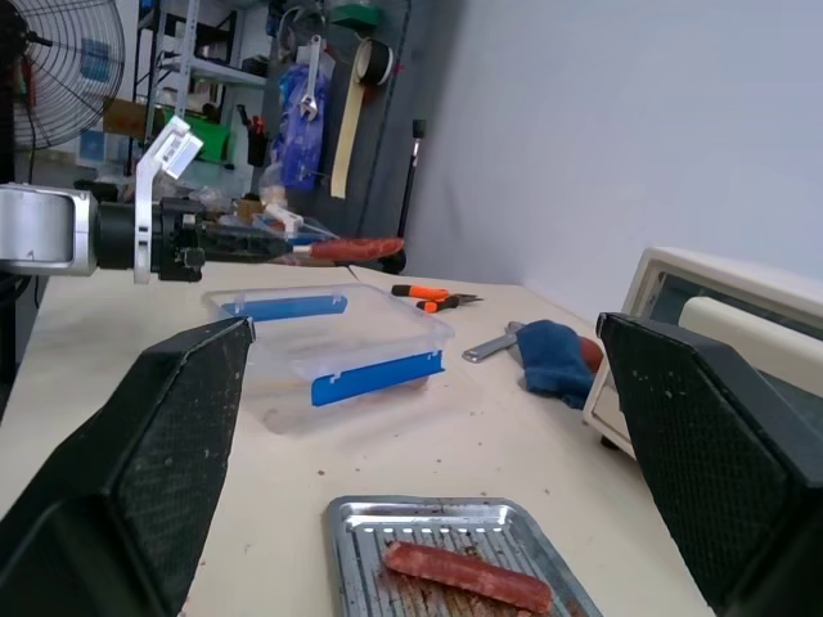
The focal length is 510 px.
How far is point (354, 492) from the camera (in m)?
0.34
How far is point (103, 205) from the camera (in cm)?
36.8
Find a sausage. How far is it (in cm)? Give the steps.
Location: (479, 577)
Opposite edges: (387, 551), (551, 599)
Span in pixels = √((551 - 387)² + (599 - 551)²) = 171 px
Real span ≈ 9.3 cm
Depth = focal length · real span / span in pixels = 510 · 9.3 / 171 = 27.7 cm
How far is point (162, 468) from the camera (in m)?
0.06
